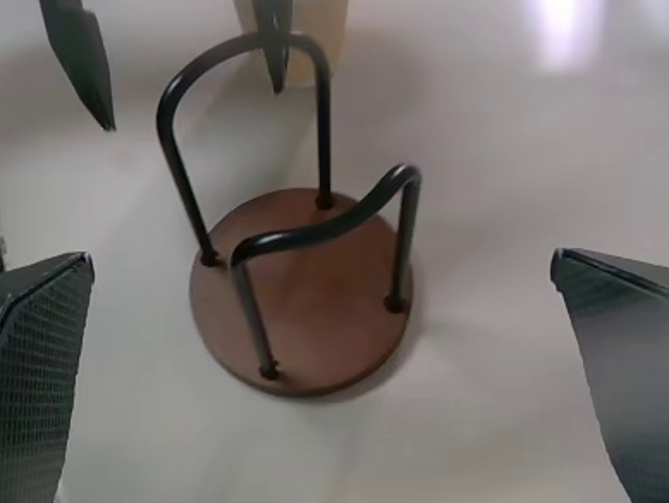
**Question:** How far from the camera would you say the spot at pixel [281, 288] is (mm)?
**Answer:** 322 mm

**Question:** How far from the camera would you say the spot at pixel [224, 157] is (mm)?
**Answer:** 366 mm

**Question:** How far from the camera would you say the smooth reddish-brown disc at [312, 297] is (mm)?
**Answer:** 321 mm

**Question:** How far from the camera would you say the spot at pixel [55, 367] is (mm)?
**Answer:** 85 mm

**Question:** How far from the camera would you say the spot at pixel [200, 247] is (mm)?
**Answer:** 318 mm

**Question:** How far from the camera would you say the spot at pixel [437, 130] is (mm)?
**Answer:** 372 mm

